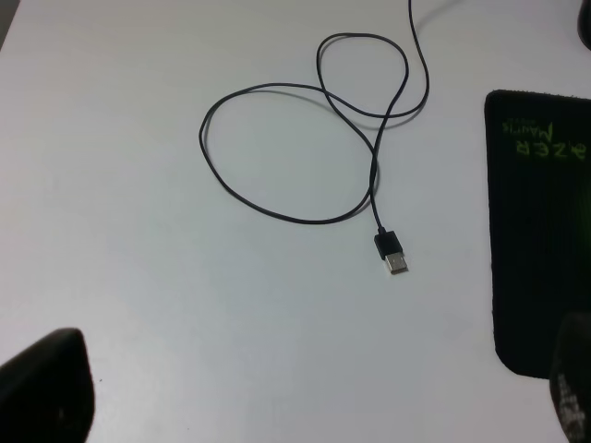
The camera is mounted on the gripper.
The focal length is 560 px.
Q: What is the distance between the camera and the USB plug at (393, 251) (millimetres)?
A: Roughly 388mm
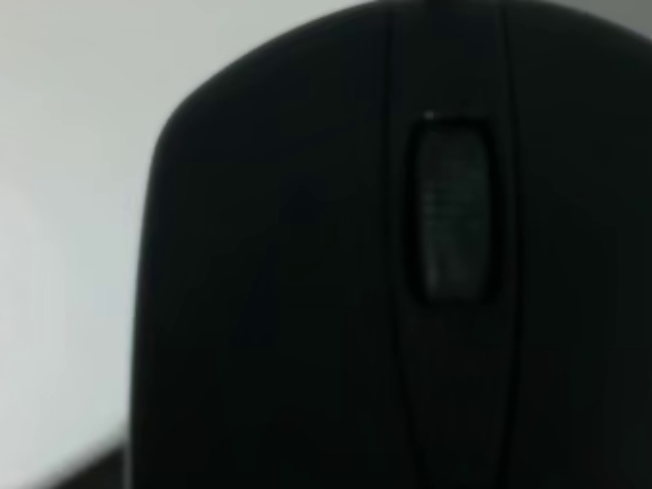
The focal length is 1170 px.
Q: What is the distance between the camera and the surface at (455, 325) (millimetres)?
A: Roughly 89mm
